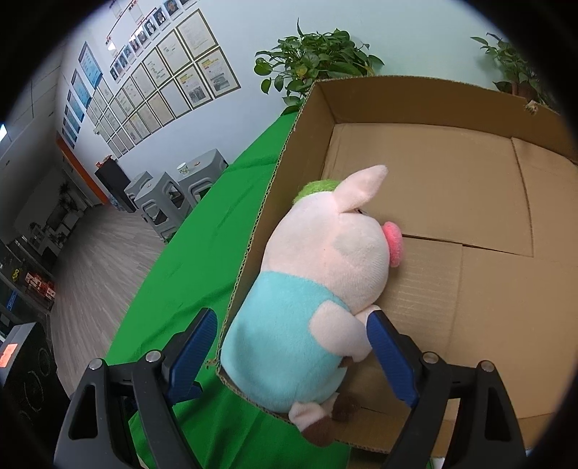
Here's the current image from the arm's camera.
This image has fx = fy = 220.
estimated depth of the spot at pixel 131,184 - 180.9 cm.
the spot at pixel 227,249 observed depth - 37.2 cm.
range the spot at pixel 152,143 to the spot at pixel 131,184 - 50.4 cm.
depth to the spot at pixel 410,376 - 6.2 cm.
distance from camera to the spot at pixel 182,132 - 147.4 cm.
